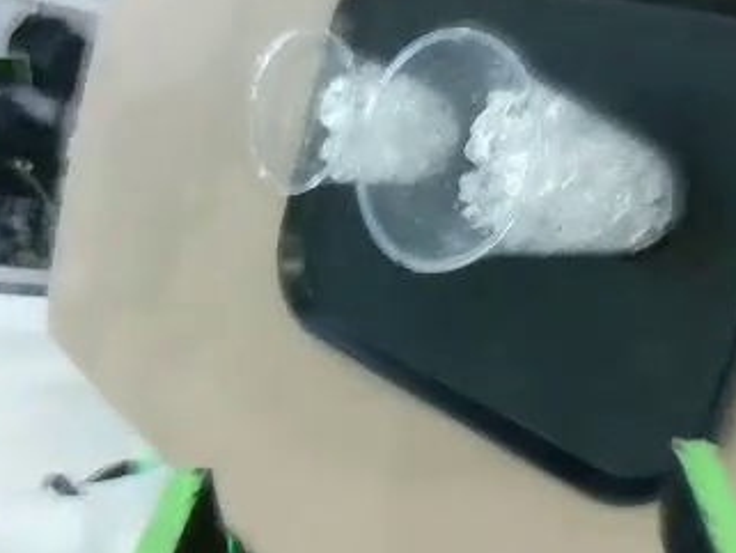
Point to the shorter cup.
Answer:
[335, 125]

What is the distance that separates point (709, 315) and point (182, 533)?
1.075 ft

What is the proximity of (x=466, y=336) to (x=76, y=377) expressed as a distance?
1.59 m

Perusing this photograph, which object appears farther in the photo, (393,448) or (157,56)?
(157,56)

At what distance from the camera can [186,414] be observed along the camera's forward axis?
832 mm

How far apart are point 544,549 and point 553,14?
1.016 ft

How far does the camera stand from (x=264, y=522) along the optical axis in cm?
71.0

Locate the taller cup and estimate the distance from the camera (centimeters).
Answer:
(551, 182), 31.7 centimeters

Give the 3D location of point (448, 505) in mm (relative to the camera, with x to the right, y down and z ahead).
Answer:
(52, 148, 526)

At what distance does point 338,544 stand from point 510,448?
206 mm

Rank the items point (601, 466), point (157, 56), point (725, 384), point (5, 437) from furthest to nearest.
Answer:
point (5, 437) > point (157, 56) > point (601, 466) > point (725, 384)

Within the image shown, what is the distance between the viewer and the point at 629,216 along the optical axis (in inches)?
14.16

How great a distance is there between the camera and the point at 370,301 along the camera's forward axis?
0.59m

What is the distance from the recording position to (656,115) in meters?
0.41

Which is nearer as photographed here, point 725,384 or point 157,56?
point 725,384

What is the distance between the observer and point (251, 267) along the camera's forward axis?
0.73 meters

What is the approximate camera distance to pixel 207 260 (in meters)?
0.80

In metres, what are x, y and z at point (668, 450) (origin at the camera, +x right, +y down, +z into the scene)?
(0.150, 0.089, 0.397)

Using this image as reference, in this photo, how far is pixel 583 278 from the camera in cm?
44.4
